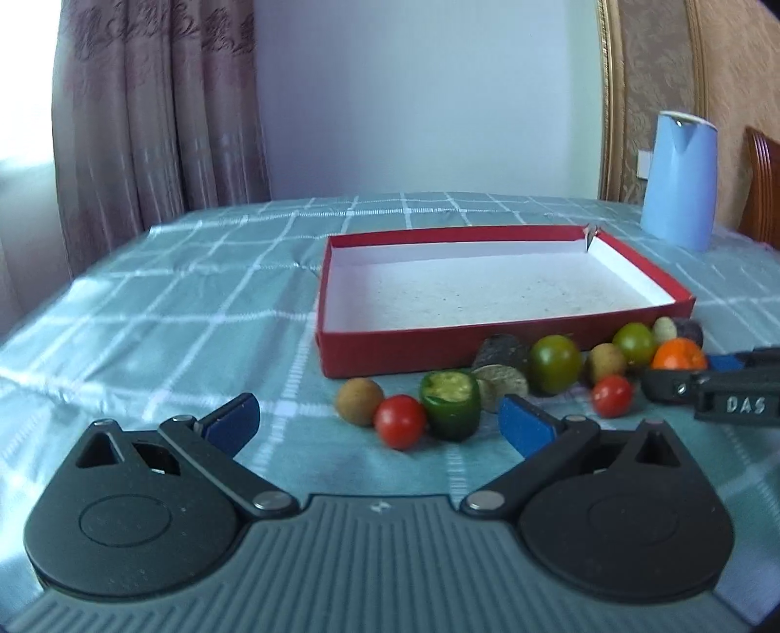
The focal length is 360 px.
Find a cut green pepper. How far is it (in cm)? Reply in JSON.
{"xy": [450, 403], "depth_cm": 16.5}
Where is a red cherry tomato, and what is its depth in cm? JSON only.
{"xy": [399, 421], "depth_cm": 16.7}
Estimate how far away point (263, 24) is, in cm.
102.0
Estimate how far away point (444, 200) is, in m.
0.650
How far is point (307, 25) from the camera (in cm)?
100.3
